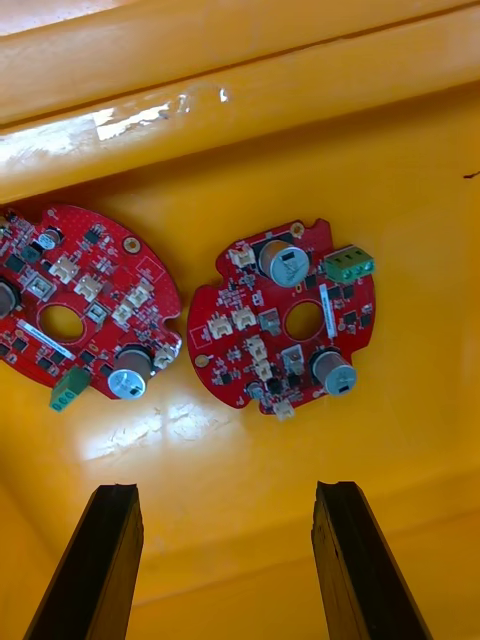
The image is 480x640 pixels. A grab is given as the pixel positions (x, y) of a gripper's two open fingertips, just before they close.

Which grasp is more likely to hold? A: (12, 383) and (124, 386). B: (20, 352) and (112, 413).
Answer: B

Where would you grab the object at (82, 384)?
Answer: [[40, 363], [96, 403]]

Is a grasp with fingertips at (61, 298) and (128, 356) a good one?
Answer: No

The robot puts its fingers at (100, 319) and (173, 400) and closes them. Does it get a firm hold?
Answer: Yes

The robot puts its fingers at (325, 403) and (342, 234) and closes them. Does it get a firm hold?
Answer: Yes

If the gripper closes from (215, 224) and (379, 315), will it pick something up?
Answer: Yes

